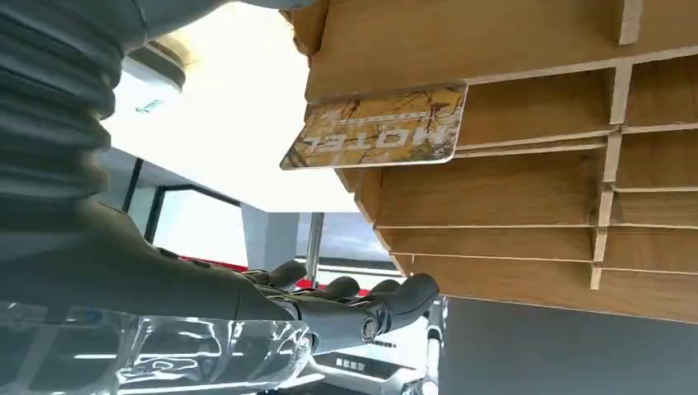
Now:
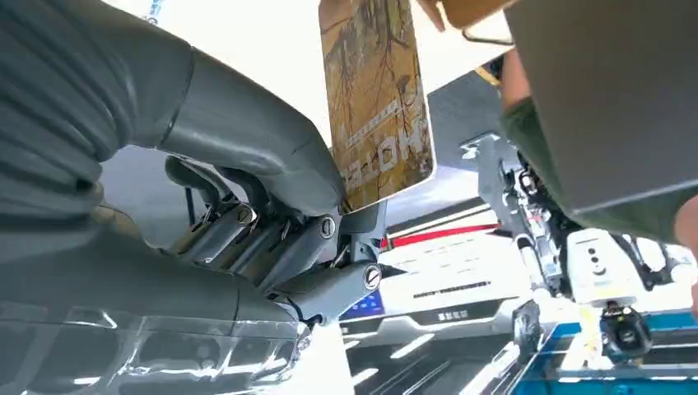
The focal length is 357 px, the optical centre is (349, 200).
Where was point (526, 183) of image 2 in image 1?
hidden
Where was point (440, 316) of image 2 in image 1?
[338, 361]
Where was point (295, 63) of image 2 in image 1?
[273, 160]
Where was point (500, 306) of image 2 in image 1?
[396, 372]
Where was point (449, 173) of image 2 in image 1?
hidden
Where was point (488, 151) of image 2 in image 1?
hidden
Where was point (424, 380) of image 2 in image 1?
out of view
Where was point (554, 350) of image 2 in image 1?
out of view
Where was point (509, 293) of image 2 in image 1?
[408, 362]
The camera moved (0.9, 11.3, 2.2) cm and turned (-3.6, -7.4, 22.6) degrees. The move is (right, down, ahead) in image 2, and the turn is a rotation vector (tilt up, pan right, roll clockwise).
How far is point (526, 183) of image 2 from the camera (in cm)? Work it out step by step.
In image 1: hidden, so can't triangulate
Estimated depth ≈ 196.8 cm
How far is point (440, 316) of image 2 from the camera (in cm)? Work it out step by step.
In image 1: (338, 361)
Lens distortion: small
Corrected for the turn = (338, 361) rotated by (3.6, 7.4, -22.6) degrees = (441, 321)
Disparity in y = 321 − 316 = 5 px, too small to triangulate
Estimated depth ≈ 789.5 cm
